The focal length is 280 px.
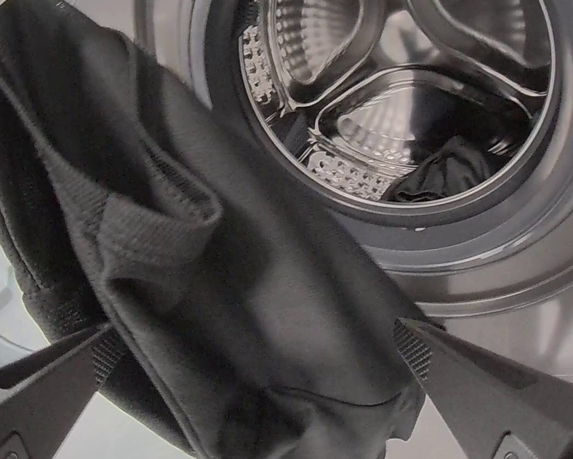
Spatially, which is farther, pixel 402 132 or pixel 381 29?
pixel 402 132

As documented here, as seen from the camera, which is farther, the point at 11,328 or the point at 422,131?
the point at 422,131

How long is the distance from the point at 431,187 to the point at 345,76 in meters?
0.242

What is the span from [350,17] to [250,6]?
0.768ft

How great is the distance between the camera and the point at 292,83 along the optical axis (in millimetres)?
508

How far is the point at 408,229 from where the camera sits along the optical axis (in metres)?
0.297

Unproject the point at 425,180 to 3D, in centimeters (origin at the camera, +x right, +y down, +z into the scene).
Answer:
(19.1, -6.1, 36.7)

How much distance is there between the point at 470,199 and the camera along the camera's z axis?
0.257 m

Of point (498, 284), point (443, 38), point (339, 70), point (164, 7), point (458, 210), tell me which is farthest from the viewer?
point (339, 70)

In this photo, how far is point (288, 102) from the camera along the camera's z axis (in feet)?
1.753

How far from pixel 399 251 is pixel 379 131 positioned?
1.048ft

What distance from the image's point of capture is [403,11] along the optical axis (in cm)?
32.0

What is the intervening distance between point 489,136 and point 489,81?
0.106m

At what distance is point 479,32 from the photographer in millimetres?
297

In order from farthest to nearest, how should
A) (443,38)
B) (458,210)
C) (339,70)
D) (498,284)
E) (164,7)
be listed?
(339,70) > (443,38) > (458,210) > (498,284) > (164,7)

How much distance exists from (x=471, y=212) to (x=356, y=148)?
0.323 meters

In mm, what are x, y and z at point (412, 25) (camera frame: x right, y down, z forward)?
(193, -284, 330)

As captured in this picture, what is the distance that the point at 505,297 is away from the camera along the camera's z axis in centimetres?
23.1

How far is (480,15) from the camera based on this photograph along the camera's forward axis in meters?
0.280

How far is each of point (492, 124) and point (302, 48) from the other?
35.7 cm

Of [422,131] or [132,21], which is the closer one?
[132,21]

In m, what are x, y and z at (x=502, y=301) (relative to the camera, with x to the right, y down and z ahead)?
(0.202, 0.074, 0.235)

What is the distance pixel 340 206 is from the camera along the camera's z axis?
33.8cm
